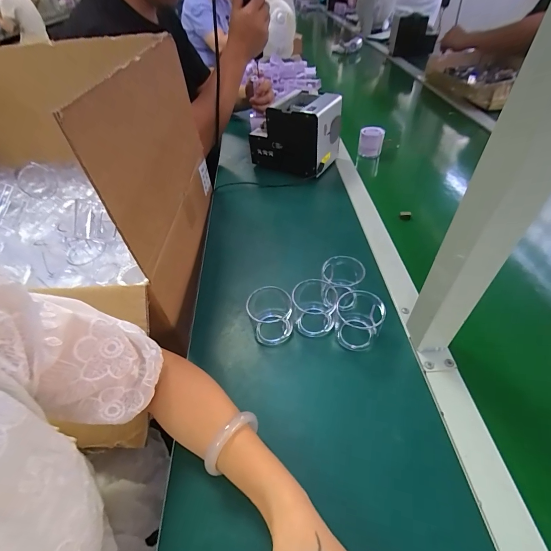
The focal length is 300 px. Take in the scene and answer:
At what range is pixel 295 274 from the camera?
602mm

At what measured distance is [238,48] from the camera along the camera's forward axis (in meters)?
0.692

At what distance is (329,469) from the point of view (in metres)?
0.326

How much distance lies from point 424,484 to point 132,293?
1.262ft

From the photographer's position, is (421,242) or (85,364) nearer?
(85,364)

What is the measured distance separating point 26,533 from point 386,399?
0.331 metres

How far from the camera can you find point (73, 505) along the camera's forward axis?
214mm

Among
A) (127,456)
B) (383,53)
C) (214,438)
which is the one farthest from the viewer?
(383,53)

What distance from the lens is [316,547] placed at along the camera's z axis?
221mm

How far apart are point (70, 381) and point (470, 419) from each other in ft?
1.292

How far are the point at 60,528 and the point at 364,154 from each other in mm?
849

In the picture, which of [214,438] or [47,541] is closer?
[47,541]

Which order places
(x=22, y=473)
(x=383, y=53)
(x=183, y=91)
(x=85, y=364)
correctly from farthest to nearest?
(x=383, y=53)
(x=183, y=91)
(x=85, y=364)
(x=22, y=473)

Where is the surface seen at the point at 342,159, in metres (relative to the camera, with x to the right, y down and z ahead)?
(0.168, -0.292, 0.765)

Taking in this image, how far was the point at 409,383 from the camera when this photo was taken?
1.195ft

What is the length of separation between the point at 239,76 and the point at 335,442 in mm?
824

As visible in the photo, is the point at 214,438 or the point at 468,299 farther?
the point at 468,299

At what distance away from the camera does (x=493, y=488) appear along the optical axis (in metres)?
0.285

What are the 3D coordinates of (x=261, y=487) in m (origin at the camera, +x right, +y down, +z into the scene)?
(-0.012, 0.178, 0.255)

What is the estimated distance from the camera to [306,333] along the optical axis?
0.419 m

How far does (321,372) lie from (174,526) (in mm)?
215

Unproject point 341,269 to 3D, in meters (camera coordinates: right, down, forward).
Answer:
(0.112, -0.010, 0.515)

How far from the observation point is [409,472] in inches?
12.28
